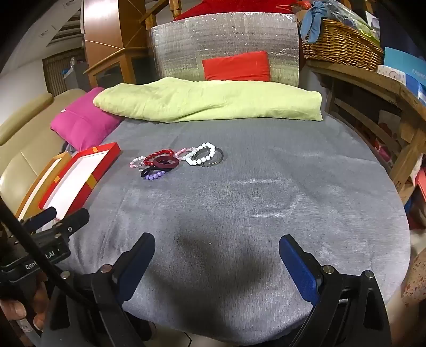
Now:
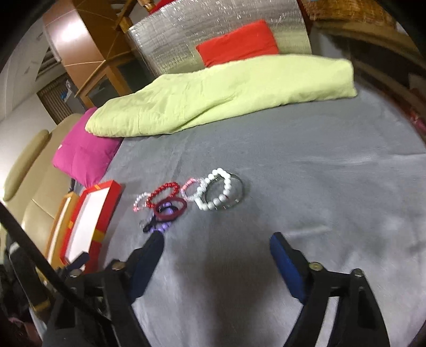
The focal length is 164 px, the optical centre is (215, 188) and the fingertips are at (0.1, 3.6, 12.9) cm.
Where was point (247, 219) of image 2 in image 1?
[223, 171]
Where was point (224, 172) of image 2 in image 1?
[210, 144]
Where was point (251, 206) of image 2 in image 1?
[227, 165]
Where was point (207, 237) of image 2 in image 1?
[192, 180]
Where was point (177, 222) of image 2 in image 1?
[169, 172]
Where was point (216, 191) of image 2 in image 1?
[204, 154]
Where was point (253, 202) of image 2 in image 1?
[228, 164]
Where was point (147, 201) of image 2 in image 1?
[144, 160]
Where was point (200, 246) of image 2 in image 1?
[187, 185]
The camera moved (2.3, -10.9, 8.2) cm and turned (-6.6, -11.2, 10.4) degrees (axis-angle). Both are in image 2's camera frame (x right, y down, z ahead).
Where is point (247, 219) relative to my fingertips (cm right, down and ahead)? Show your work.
Match in image 1: (223, 171)
Lens distortion: small
Corrected for the turn = (223, 171) rotated by (6.6, 11.2, -10.4) degrees = (251, 147)
Shift in y = 147 - 219 = -72 px
Pixels from centre = 147 - 188 = -41 px
Depth = (focal length * move down - pixels from centre * move ahead) / shift = (164 * (-10.9) - (-41) * 8.2) / (-72) = (-1787.6 - (-336.2)) / (-72) = -1451.4 / (-72) = 20.2 cm
Right of the camera = (x - centre x) * depth / focal length = (247 - 215) * 20.2 / 164 = 3.9 cm
Down from the camera = (y - centre y) * depth / focal length = (219 - 188) * 20.2 / 164 = 3.8 cm
Offset = (right, down, depth) - fingertips = (3.9, 3.8, 20.2) - (0.1, 3.6, 12.9) = (3.8, 0.2, 7.3) cm
Between the fingers? no
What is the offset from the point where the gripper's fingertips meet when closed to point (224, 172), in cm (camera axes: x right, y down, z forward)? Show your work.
Match in image 1: (210, 144)
Lens distortion: small
Corrected for the turn = (210, 144) rotated by (6.6, 11.2, -10.4) degrees = (233, 121)
Shift in y = 121 - 172 = -51 px
Pixels from centre = 121 - 188 = -67 px
Depth = (focal length * move down - pixels from centre * move ahead) / shift = (164 * (-10.9) - (-67) * 8.2) / (-51) = (-1787.6 - (-549.4)) / (-51) = -1238.2 / (-51) = 24.3 cm
Right of the camera = (x - centre x) * depth / focal length = (224 - 215) * 24.3 / 164 = 1.3 cm
Down from the camera = (y - centre y) * depth / focal length = (172 - 188) * 24.3 / 164 = -2.4 cm
Offset = (right, down, depth) - fingertips = (1.3, -2.4, 24.3) - (0.1, 3.6, 12.9) = (1.2, -6.0, 11.4) cm
Between the fingers? no
